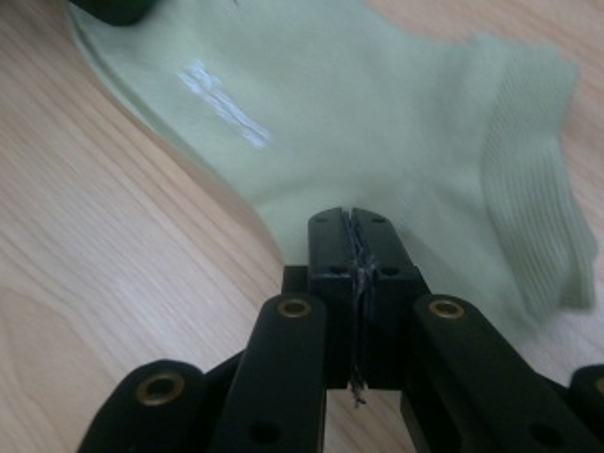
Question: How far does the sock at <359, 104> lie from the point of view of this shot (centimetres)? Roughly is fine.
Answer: 11 centimetres

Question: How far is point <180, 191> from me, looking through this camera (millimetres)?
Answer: 134 millimetres

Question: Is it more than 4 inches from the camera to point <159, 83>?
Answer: yes

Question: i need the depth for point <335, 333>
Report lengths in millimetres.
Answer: 77 millimetres

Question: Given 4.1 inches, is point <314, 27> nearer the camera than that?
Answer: no

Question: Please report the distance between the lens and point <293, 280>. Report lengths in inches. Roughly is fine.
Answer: 3 inches

